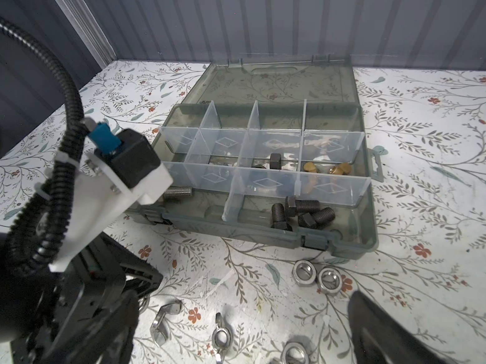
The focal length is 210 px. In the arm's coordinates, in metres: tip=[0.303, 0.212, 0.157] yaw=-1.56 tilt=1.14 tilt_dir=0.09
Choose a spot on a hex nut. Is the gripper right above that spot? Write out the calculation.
Hex nut: at (276, 156)
Spot straight below the gripper: (266, 332)
Error right in the image ≈ 0.031 m
Error up in the image ≈ 0.192 m
Image right, in the arm's axes = (cos(yaw), sin(yaw)) = (cos(-1.56), sin(-1.56)) = (0.011, -1.000)
Image up, in the arm's axes = (-sin(yaw), cos(yaw)) = (1.000, 0.011)
Move = error right * image right + error up * image up = 0.031 * (0.011, -1.000) + 0.192 * (1.000, 0.011) = (0.192, -0.029) m
Goal = tip + move = (0.303, 0.212) + (0.192, -0.029) = (0.495, 0.183) m
Distance to move = sqrt(0.192^2 + (-0.029)^2) = 0.194 m
Lined up (within 0.02 m)? 0.194 >= 0.02, so no
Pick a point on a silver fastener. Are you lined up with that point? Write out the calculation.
Silver fastener: at (303, 270)
Spot straight below the gripper: (266, 332)
Error right in the image ≈ 0.045 m
Error up in the image ≈ 0.053 m
Image right, in the arm's axes = (cos(yaw), sin(yaw)) = (cos(-1.56), sin(-1.56)) = (0.011, -1.000)
Image up, in the arm's axes = (-sin(yaw), cos(yaw)) = (1.000, 0.011)
Move = error right * image right + error up * image up = 0.045 * (0.011, -1.000) + 0.053 * (1.000, 0.011) = (0.053, -0.044) m
Goal = tip + move = (0.303, 0.212) + (0.053, -0.044) = (0.356, 0.168) m
Distance to move = sqrt(0.053^2 + (-0.044)^2) = 0.069 m
Lined up (within 0.02 m)? 0.069 >= 0.02, so no
